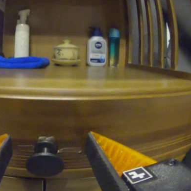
Input: Camera distance of the white spray bottle @ column 22, row 35?
Output: around 15.3in
Input: Which one's further back, the lotion bottle @ column 96, row 48 or the folded blue cloth @ column 18, row 62?
Output: the lotion bottle
Input: how far is it the lotion bottle @ column 96, row 48 to the white spray bottle @ column 22, row 35
Output: around 9.1in
Input: Could you check which is nearer to the camera, the point at column 95, row 92 or the saucer @ column 67, row 63?
Output: the point at column 95, row 92
Input: depth of the point at column 96, row 9
Output: around 18.3in
Input: Order the point at column 22, row 27 and the point at column 41, row 54 by distance to the camera: which is closest?
Output: the point at column 22, row 27
Input: Find the distance between the point at column 144, row 75 and the camera.
Output: around 12.7in
